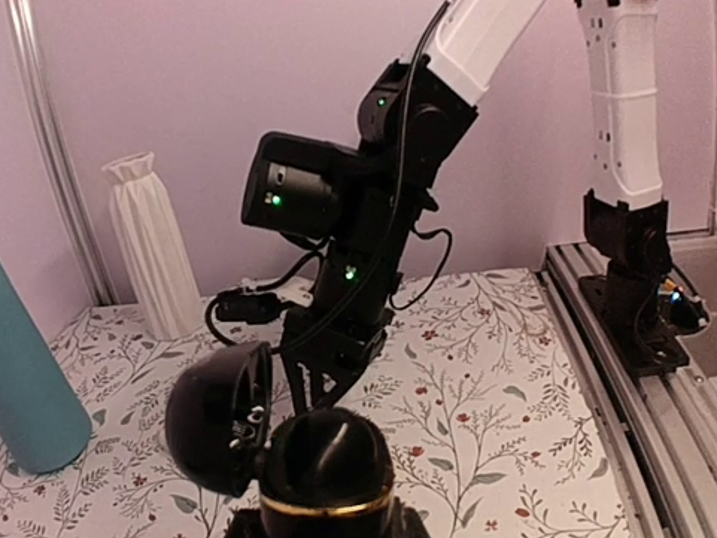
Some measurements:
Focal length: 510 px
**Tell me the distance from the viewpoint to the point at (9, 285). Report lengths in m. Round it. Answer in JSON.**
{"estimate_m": 0.39}

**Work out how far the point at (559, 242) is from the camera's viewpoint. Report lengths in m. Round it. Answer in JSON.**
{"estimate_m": 0.72}

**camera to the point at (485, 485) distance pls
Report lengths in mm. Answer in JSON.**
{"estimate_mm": 361}

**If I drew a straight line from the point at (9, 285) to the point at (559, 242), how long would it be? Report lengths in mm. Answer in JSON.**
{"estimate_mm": 699}

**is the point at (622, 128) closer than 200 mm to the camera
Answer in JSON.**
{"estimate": false}

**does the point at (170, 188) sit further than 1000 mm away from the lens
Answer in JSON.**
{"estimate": false}

